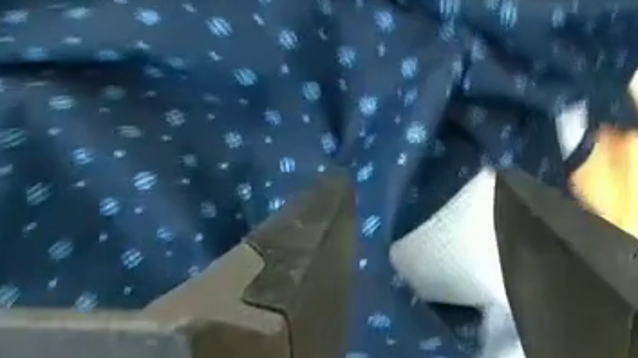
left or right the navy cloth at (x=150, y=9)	left
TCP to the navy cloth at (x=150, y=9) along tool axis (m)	0.06
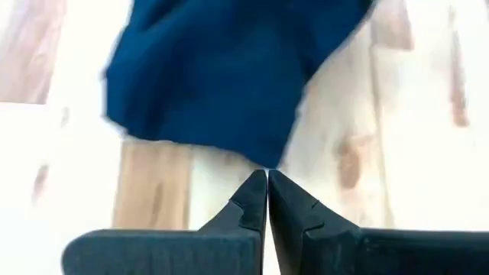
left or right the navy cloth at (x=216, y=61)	left
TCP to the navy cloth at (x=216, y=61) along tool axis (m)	0.06
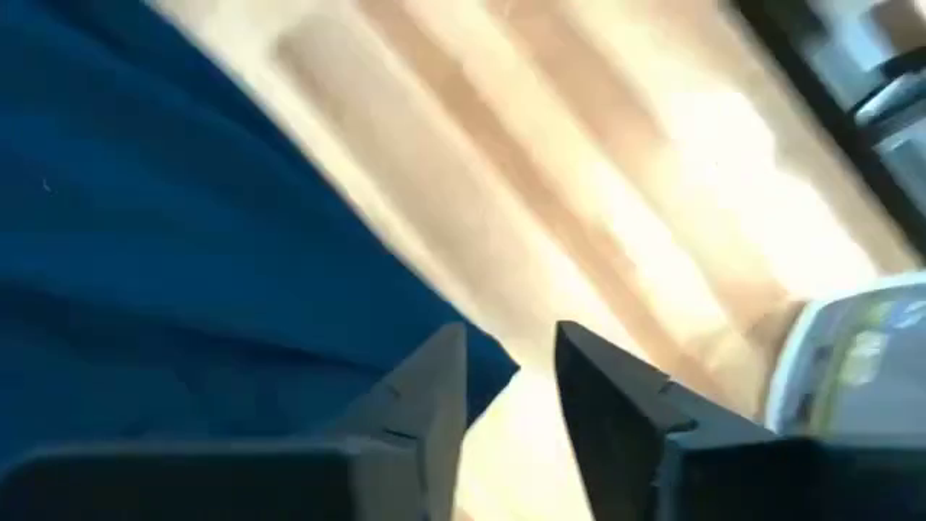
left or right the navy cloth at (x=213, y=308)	left
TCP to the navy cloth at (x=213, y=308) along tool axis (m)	0.06
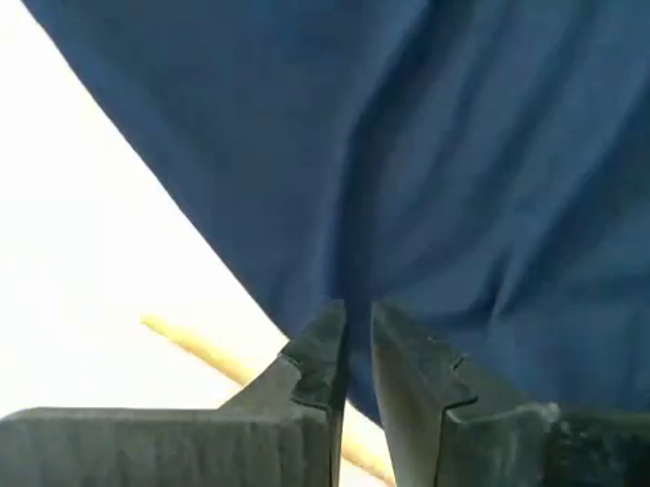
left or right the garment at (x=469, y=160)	right
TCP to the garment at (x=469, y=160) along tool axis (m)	0.06
